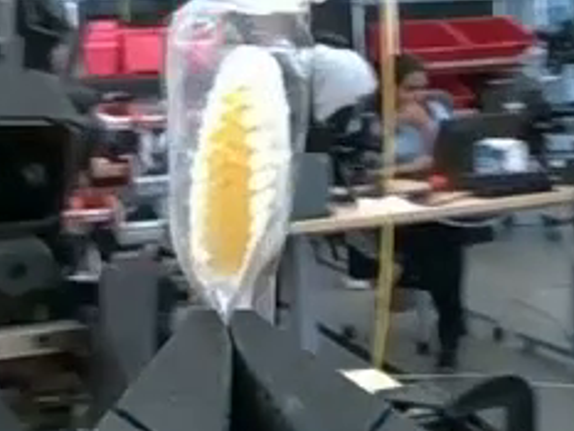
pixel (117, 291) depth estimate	0.259 meters.
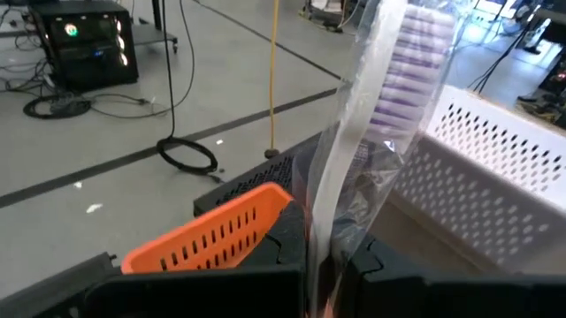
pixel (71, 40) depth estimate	1.745 meters.
